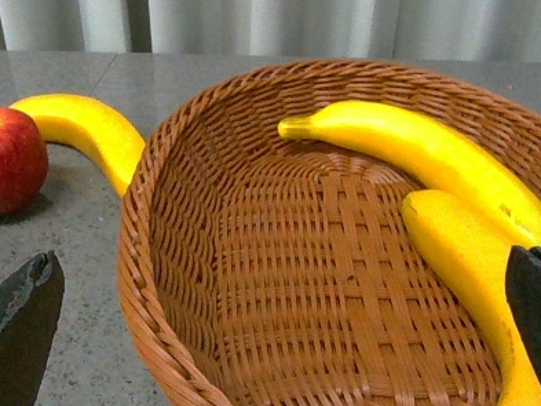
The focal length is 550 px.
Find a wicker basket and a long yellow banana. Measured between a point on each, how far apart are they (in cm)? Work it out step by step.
Wicker basket: pixel (291, 319), depth ≈ 27.4 cm
Long yellow banana: pixel (81, 123), depth ≈ 41.2 cm
Offset in the image plane ≈ 17.4 cm
Depth offset = 41.2 − 27.4 = 13.8 cm
Straight-line distance = √(offset in the image plane² + depth offset²) = √(17.4² + 13.8²) = 22.2 cm
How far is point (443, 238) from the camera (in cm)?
28.0
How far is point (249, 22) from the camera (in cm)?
63.7
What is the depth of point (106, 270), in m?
0.32
